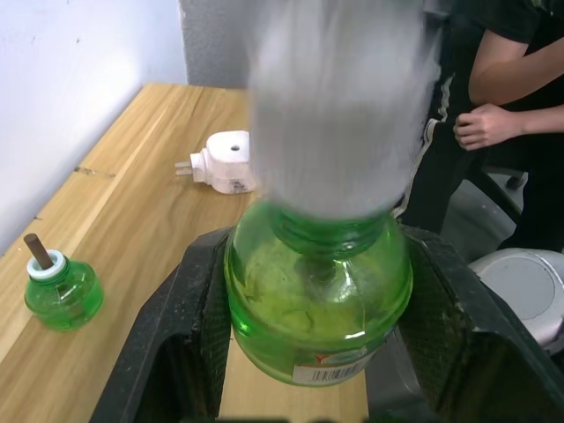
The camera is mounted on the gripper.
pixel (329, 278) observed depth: 0.068m
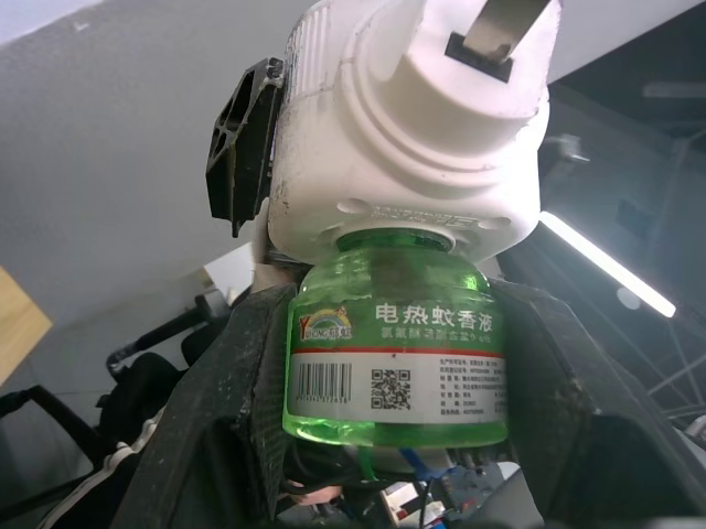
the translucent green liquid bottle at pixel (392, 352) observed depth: 0.073m
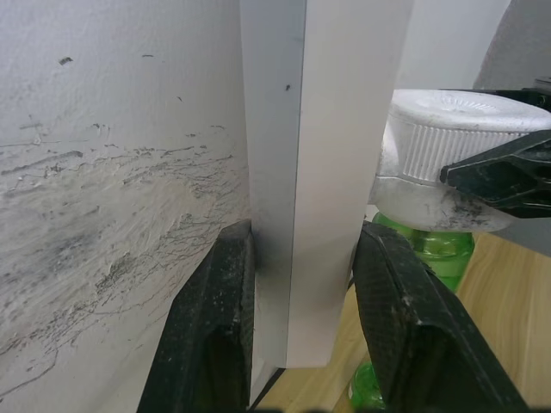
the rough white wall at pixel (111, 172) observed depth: 0.132m
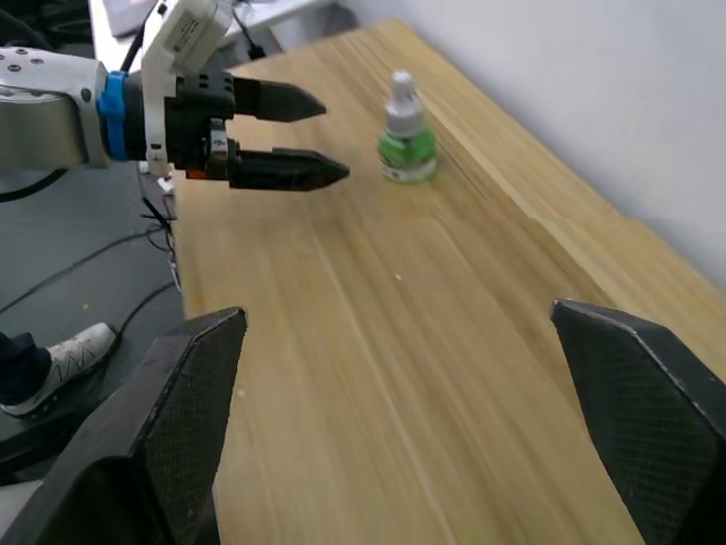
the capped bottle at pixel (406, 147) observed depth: 0.327m
